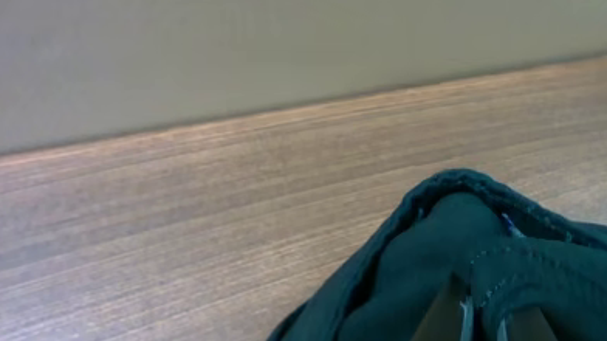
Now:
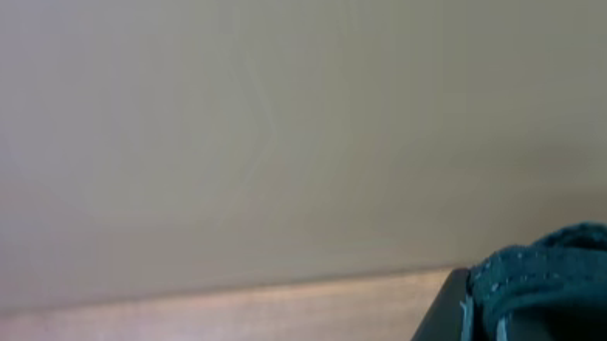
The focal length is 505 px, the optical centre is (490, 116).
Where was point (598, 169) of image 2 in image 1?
out of view
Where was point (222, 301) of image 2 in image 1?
out of view
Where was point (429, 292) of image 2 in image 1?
[194, 142]
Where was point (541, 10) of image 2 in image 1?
out of view
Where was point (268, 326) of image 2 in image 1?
out of view
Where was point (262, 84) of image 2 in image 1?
out of view
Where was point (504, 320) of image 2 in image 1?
on the gripper
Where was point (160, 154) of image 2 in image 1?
out of view
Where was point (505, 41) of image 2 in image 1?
out of view
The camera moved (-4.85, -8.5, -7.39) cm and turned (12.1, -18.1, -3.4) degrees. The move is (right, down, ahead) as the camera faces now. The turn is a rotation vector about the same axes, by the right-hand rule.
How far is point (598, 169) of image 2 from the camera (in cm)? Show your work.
In image 1: out of view, so can't triangulate
Estimated depth ≈ 50.4 cm
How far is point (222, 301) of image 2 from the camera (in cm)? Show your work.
In image 1: out of view, so can't triangulate
Estimated depth ≈ 53.9 cm
